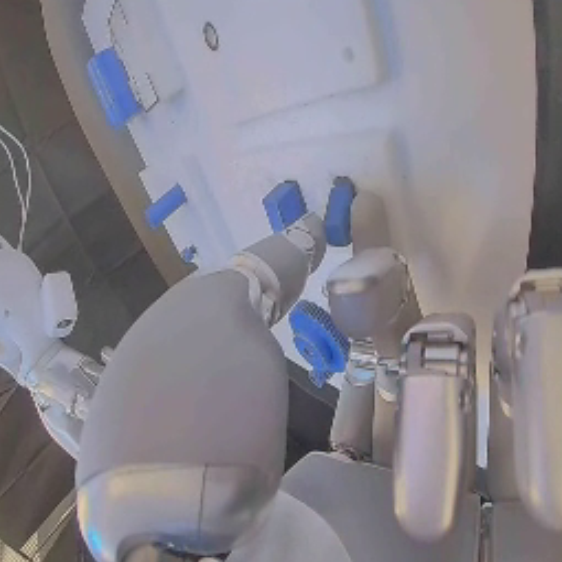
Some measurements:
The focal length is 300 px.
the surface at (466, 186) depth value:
9.4 cm
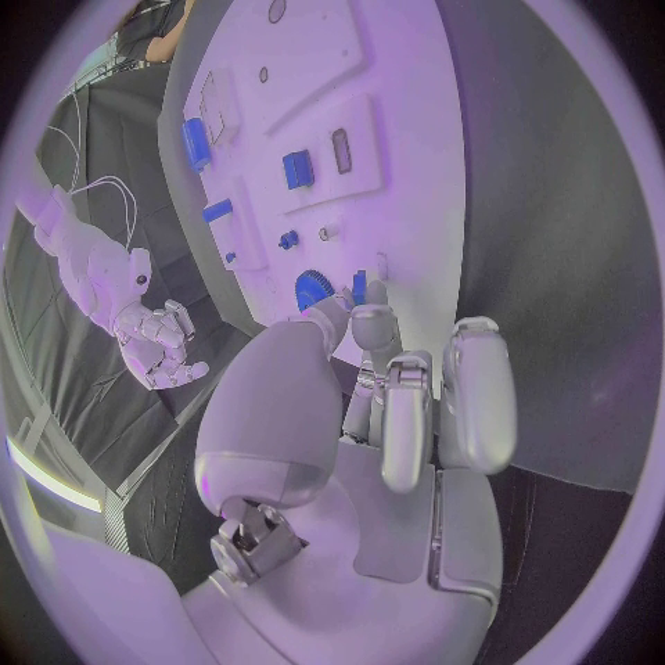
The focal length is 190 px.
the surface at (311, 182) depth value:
13.1 cm
